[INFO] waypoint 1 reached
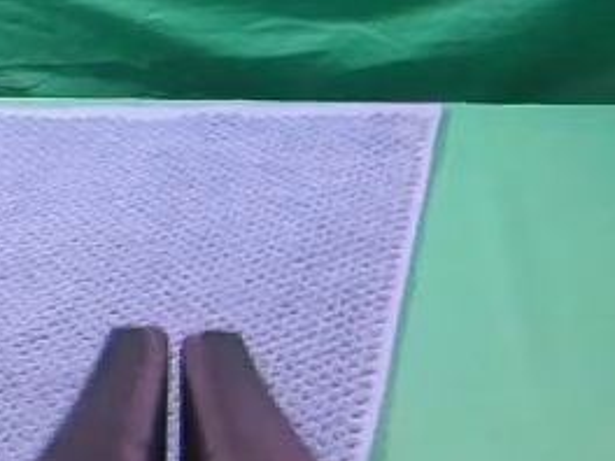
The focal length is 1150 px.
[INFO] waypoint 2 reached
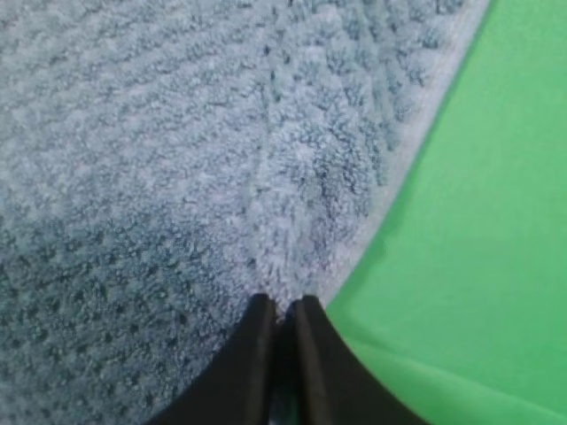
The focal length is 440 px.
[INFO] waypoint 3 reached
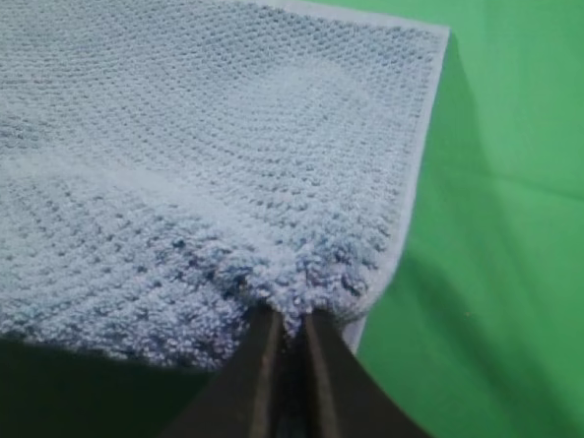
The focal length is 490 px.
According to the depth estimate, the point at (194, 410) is 0.08 meters from the camera.
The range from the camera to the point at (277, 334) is 0.11 meters.
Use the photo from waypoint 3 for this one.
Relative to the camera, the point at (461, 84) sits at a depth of 0.37 meters.
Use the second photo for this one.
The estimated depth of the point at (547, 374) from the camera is 0.12 meters.
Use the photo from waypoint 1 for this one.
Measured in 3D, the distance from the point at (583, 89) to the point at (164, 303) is 0.33 meters.
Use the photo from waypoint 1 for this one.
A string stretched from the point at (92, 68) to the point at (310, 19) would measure 0.18 meters.
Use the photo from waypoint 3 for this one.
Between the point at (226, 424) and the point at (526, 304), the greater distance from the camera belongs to the point at (526, 304).
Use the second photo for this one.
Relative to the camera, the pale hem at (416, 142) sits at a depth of 0.12 meters.
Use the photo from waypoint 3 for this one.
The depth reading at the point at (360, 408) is 0.08 meters.
